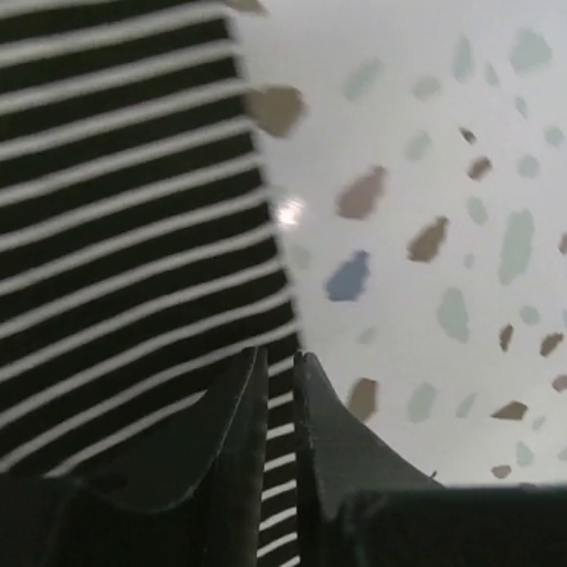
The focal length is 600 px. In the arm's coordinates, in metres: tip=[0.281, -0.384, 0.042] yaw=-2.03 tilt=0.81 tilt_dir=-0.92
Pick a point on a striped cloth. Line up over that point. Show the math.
Striped cloth: at (46, 257)
Where the gripper would land: (242, 336)
Offset right in the image ≈ -0.052 m
Offset up in the image ≈ 0.026 m
Image right, in the arm's axes = (cos(yaw), sin(yaw)) = (cos(-2.03), sin(-2.03)) = (-0.443, -0.896)
Image up, in the arm's axes = (-sin(yaw), cos(yaw)) = (0.896, -0.443)
Move = offset right × image right + offset up × image up = -0.052 × (-0.443, -0.896) + 0.026 × (0.896, -0.443) = (0.046, 0.035) m
Goal = tip + move = (0.281, -0.384) + (0.046, 0.035) = (0.327, -0.349) m
Length of the move = √(0.046² + 0.035²) = 0.058 m
Lined up to begin with (within 0.02 m)? 0.058 ≥ 0.02, so no
